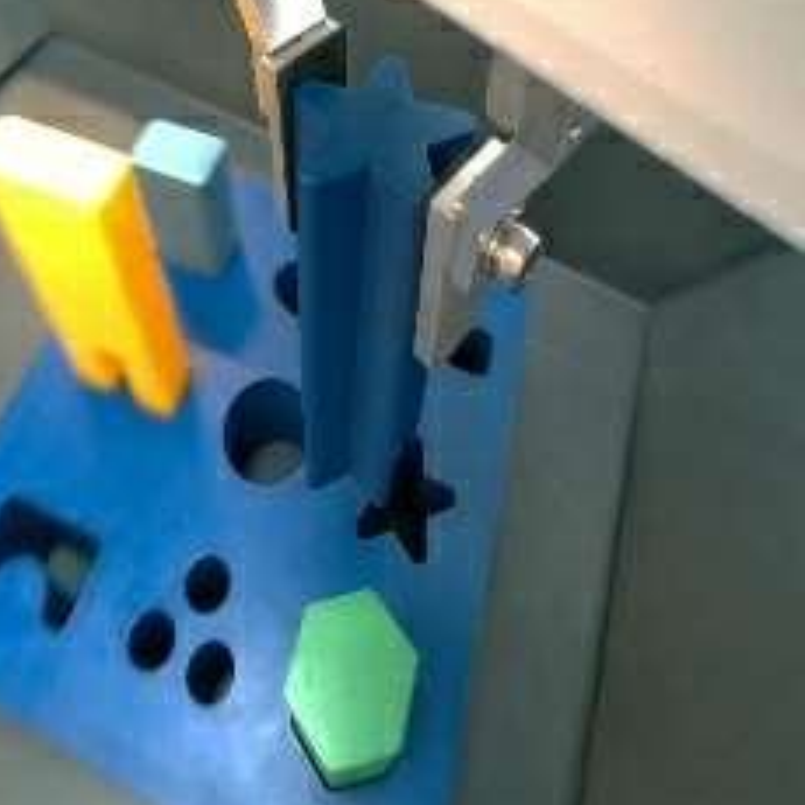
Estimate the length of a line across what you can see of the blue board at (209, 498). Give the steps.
True size ≈ 22.6 cm
Opposite edges: (6, 414), (478, 610)
Size in pixels = √((478 - 6)² + (610 - 414)²) = 511 px
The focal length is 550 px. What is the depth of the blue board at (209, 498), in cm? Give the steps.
Depth = focal length · true size / size in pixels = 550 · 22.6 / 511 = 24.3 cm
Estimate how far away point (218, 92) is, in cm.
42.5
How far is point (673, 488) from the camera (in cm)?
27.4
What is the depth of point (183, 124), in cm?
42.4
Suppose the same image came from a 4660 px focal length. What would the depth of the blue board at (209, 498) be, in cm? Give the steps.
Depth = focal length · true size / size in pixels = 4660 · 22.6 / 511 = 206.1 cm
